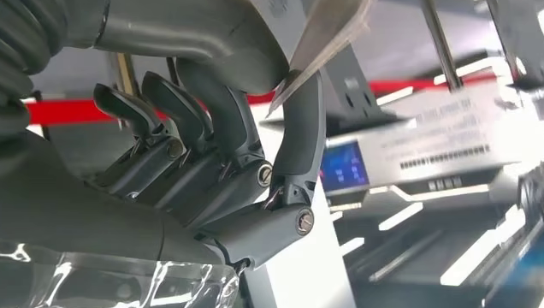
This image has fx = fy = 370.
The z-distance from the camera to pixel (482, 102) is 6.17 m.
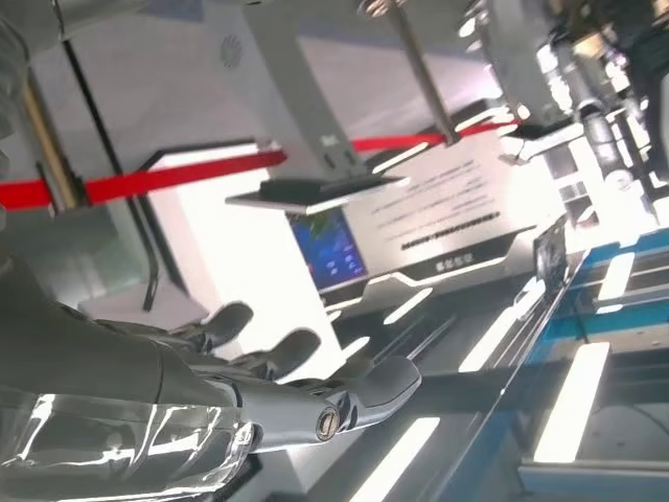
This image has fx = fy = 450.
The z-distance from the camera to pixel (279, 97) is 1.19 m.
